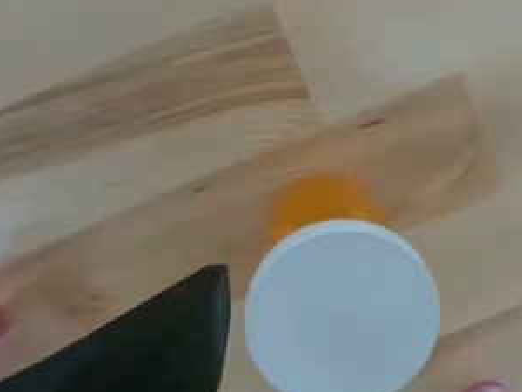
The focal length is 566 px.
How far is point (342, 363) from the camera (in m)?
0.126
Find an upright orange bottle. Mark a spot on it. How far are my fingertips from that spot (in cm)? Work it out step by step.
Where the fingertips would meet: at (385, 290), depth ≈ 11.0 cm
Upright orange bottle: at (342, 307), depth ≈ 12.3 cm
Forward = object depth - fingertip depth = 12.3 - 11.0 = 1.3 cm
Right of the fingertips ≈ -0.8 cm
Down from the fingertips ≈ 0.6 cm
Distance = sqrt(forward^2 + right^2 + down^2) = sqrt(1.3^2 + (-0.8)^2 + 0.6^2) = 1.6 cm
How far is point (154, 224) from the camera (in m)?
0.179
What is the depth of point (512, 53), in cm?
17.7
